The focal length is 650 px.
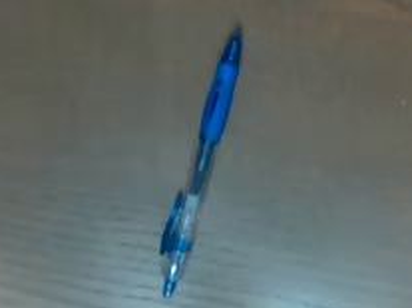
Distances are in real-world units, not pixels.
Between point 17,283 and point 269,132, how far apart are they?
0.514 ft

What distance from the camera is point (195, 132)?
1.170ft

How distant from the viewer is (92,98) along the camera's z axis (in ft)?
1.183

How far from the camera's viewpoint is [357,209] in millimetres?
352

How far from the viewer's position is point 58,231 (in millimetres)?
370

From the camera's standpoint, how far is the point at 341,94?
1.137ft

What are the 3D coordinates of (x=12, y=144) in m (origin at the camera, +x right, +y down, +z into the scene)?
(-0.094, -0.003, 0.367)

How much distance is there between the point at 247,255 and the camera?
36.1 centimetres

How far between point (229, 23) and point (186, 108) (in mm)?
49

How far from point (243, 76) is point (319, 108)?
0.043 meters

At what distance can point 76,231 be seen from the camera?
1.210ft

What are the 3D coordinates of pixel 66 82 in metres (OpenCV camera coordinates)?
(-0.066, -0.035, 0.361)

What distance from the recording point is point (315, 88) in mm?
347

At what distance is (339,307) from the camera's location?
1.176 feet

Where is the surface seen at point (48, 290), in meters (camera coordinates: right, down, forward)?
(-0.081, 0.075, 0.374)
